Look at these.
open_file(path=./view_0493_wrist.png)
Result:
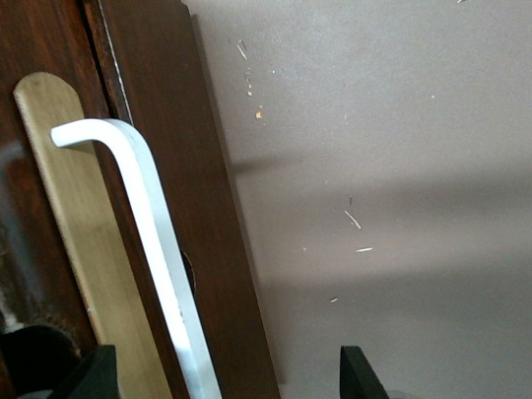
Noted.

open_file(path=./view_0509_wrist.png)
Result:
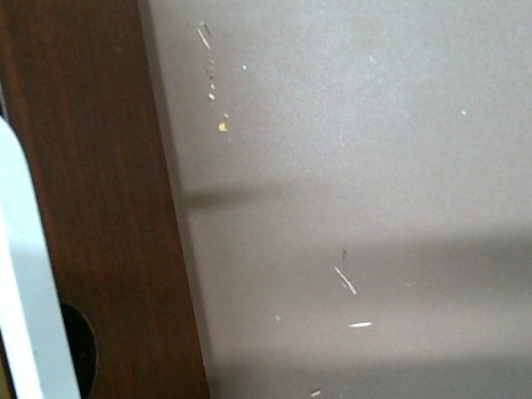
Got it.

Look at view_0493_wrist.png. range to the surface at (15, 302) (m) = 0.113
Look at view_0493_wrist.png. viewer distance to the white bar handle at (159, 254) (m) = 0.129
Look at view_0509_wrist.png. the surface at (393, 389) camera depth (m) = 0.237
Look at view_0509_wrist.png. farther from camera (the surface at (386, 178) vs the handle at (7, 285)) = surface at (386, 178)
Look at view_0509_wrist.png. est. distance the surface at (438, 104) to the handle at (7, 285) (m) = 0.187
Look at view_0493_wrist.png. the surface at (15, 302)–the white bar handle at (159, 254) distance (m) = 0.046
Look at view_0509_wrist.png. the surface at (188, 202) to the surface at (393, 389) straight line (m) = 0.146
